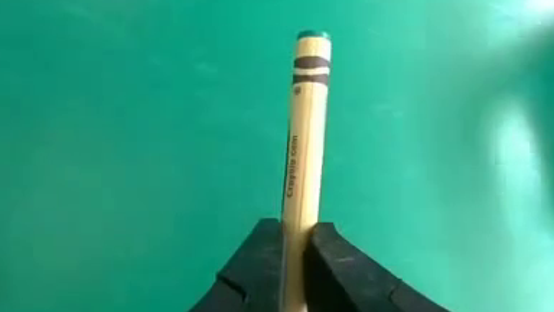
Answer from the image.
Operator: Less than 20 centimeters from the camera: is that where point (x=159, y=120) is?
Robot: yes
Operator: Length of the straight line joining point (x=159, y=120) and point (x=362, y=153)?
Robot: approximately 8.1 centimeters
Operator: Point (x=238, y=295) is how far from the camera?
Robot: approximately 7.0 centimeters
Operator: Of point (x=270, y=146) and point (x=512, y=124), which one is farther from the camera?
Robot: point (x=512, y=124)
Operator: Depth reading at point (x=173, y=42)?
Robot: approximately 17.5 centimeters
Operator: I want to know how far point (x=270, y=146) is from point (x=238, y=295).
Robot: approximately 10.9 centimeters
